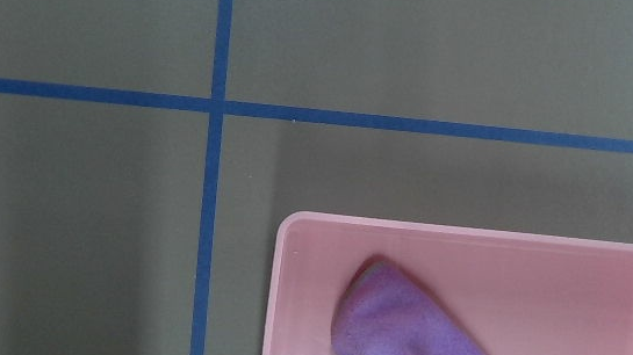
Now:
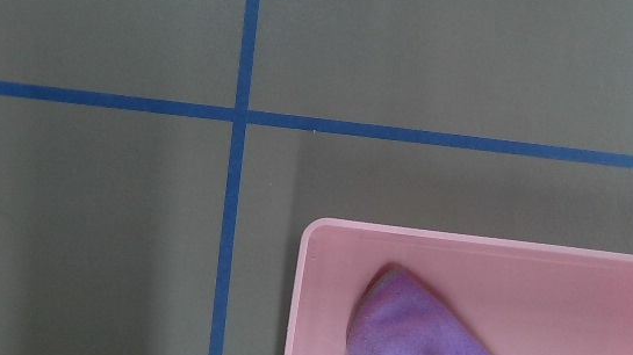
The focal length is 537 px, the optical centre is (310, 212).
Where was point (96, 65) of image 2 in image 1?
[66, 56]
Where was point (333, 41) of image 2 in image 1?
[312, 26]
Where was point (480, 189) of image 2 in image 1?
[466, 178]
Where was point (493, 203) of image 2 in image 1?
[479, 192]
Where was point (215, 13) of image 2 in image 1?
[188, 0]
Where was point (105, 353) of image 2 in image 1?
[83, 353]
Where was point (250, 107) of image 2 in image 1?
[227, 97]
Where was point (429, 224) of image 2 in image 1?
[414, 214]
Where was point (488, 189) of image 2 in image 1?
[474, 177]
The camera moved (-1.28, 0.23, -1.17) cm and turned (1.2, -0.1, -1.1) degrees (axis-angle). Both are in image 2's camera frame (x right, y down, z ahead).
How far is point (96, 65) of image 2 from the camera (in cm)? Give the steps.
In image 1: (66, 56)
Lens distortion: small
Corrected for the turn = (66, 56) rotated by (-1.2, 0.1, 1.1) degrees = (71, 64)
Shift in x = 71 - 96 = -25 px
Pixels from centre = 71 - 310 = -239 px
Depth = (focal length * move right - pixels from centre * move ahead) / shift = (537 * (-1.28) - (-239) * (-1.17)) / (-25) = (-687.36 - 279.63) / (-25) = -966.99 / (-25) = 38.7 cm
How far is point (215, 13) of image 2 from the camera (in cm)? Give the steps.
In image 1: (188, 0)
Lens distortion: small
Corrected for the turn = (188, 0) rotated by (-1.2, 0.1, 1.1) degrees = (194, 11)
Shift in x = 194 - 215 = -21 px
Pixels from centre = 194 - 310 = -116 px
Depth = (focal length * move right - pixels from centre * move ahead) / shift = (537 * (-1.28) - (-116) * (-1.17)) / (-21) = (-687.36 - 135.72) / (-21) = -823.08 / (-21) = 39.2 cm
